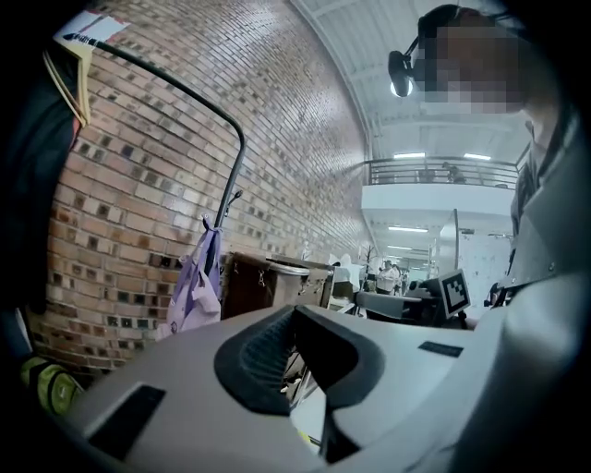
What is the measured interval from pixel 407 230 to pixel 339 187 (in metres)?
3.868

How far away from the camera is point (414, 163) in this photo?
114.37 inches

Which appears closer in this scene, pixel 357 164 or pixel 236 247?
pixel 236 247

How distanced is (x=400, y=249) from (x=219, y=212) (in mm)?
6102

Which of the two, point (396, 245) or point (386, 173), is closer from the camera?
point (386, 173)

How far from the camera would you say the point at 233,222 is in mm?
734

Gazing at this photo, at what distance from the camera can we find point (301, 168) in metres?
1.200

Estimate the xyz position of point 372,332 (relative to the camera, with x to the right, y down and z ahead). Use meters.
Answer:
(0.044, 0.055, 0.065)

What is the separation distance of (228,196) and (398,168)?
4512mm

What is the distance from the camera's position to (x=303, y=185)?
1.243m

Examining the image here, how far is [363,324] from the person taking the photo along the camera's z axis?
74 millimetres

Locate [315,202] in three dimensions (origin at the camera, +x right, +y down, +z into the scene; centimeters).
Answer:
(20.1, -35.3, 144.0)

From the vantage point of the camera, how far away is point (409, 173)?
301.4 centimetres

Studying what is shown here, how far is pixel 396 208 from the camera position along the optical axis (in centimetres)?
292.0

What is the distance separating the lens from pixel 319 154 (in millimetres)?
1455

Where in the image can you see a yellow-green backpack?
[45,388]

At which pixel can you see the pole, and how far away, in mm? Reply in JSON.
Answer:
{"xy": [232, 180], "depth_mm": 472}

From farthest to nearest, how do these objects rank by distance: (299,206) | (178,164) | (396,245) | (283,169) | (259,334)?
(396,245) > (299,206) > (283,169) > (178,164) > (259,334)

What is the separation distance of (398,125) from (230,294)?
624.7 centimetres
